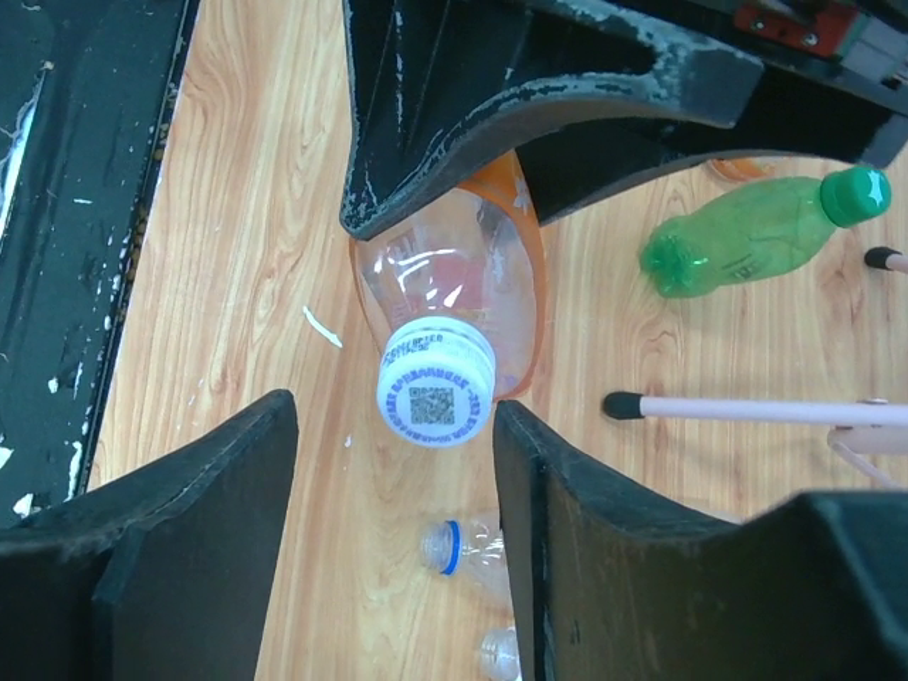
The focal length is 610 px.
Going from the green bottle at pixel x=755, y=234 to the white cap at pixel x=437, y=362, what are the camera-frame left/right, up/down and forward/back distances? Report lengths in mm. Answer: left by 200 mm, down by 68 mm, back by 218 mm
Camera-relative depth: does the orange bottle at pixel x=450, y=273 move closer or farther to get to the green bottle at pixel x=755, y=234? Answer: farther
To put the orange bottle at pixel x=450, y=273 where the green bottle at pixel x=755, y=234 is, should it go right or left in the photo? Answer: right
